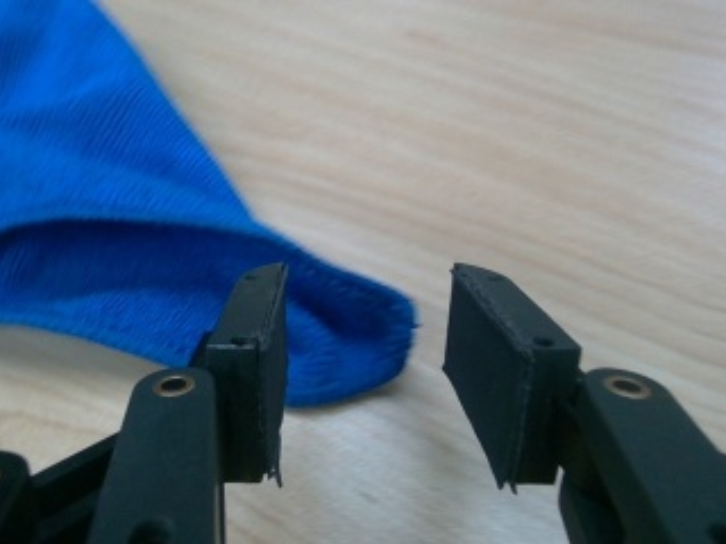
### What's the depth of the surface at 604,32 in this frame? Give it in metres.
0.234 m

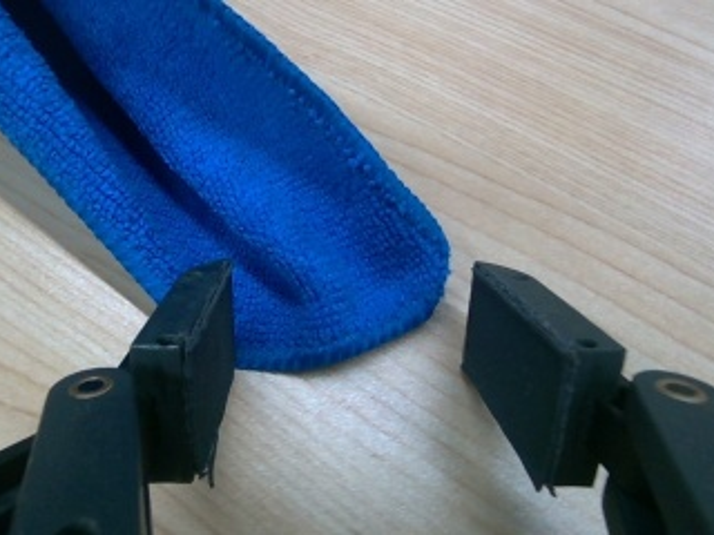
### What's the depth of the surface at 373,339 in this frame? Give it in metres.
0.099 m

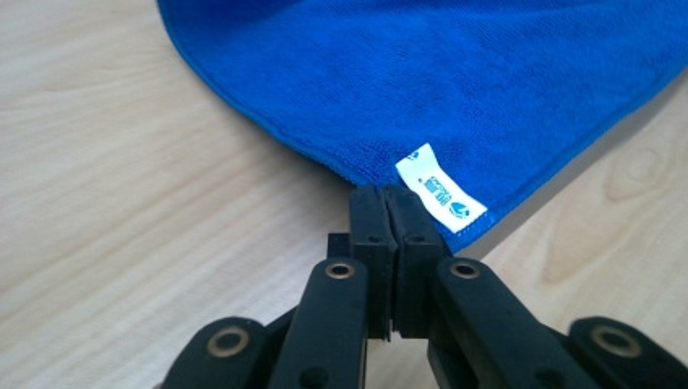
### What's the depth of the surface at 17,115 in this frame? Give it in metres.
0.179 m

